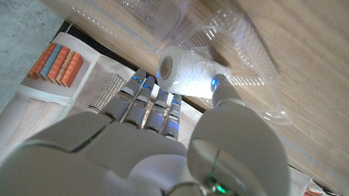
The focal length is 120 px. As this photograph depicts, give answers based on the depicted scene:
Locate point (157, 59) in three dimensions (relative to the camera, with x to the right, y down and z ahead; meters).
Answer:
(-0.035, -0.094, 0.295)

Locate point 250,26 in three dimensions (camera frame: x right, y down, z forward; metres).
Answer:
(0.072, -0.063, 0.111)

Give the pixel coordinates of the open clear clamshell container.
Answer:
[239,60]

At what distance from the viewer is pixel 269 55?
0.13 metres

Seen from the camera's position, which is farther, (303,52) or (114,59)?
(114,59)

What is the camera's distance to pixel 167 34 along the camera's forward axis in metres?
0.18

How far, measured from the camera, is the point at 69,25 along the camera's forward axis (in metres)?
0.44

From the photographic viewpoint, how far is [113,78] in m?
0.43

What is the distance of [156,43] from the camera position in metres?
0.23

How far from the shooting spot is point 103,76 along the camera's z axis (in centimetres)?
43.8

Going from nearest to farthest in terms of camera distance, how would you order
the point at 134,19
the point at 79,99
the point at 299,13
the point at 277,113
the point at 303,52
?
the point at 299,13
the point at 303,52
the point at 134,19
the point at 277,113
the point at 79,99

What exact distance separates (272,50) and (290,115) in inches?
5.78

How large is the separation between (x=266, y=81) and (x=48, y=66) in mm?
530

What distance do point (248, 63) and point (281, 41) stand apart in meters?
0.04

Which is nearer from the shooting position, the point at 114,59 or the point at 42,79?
the point at 42,79

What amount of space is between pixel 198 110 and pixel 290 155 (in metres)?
0.34

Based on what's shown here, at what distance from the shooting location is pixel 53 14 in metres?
0.48

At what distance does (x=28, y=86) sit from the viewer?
0.34m
